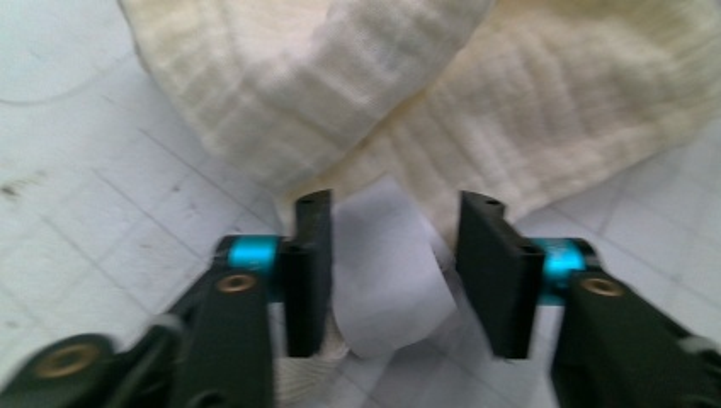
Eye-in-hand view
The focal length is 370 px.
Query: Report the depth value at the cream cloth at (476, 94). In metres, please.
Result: 0.094 metres
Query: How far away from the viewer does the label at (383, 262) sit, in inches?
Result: 3.3 inches
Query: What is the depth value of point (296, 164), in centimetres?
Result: 7.9 centimetres
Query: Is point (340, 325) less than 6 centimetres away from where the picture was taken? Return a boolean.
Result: False
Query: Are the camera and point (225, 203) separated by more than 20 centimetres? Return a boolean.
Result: False
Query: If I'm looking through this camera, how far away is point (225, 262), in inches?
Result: 2.9 inches
